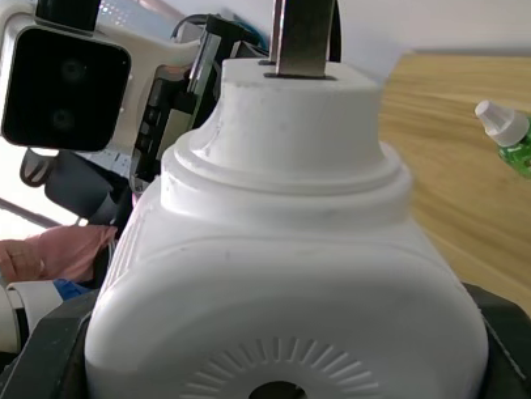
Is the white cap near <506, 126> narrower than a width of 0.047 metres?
Yes.
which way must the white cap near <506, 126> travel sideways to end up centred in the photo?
Left.
